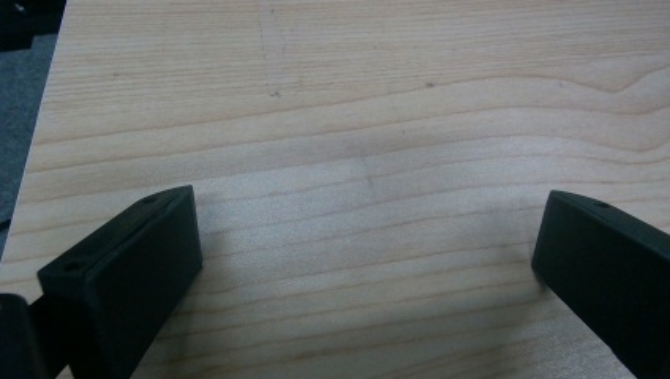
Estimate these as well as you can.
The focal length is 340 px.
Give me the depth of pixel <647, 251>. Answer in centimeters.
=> 6.0cm
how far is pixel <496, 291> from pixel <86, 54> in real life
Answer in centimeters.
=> 17.0cm
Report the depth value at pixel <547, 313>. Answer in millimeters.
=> 96mm
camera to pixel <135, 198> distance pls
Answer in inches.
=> 4.3in
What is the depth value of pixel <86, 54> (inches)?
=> 5.3in
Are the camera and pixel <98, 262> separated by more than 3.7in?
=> Nope
